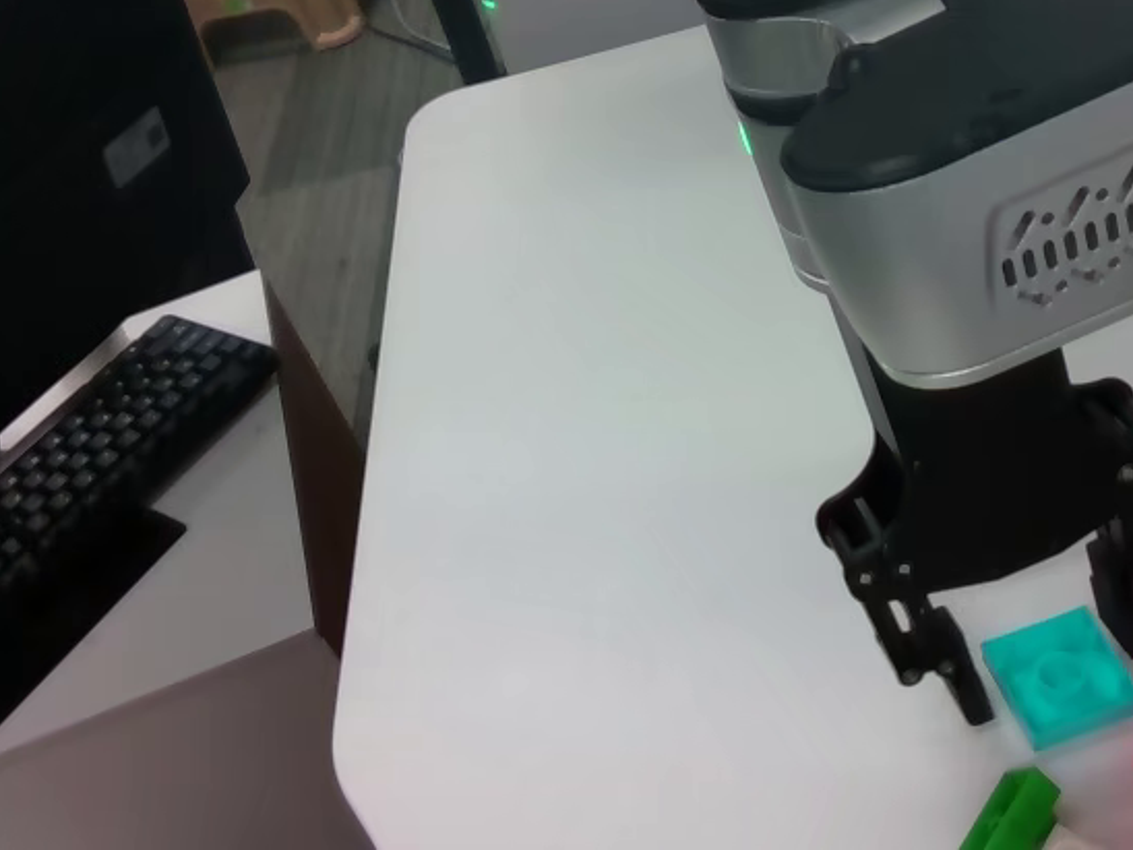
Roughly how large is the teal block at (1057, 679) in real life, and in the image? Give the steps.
Real size ~ 3.3 cm
Endpoints: (1005, 699), (1120, 657)
Size in pixels = sqrt((1120 - 1005)**2 + (699 - 657)**2) = 122 px
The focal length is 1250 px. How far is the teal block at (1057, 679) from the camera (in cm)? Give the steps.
Depth = focal length * real size / size in pixels = 1250 * 3.3 / 122 = 33.8 cm
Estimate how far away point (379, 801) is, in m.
0.381
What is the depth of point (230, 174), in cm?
81.7
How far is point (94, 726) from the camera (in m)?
0.700
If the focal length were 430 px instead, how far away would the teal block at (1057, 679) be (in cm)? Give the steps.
Depth = focal length * real size / size in pixels = 430 * 3.3 / 122 = 11.6 cm
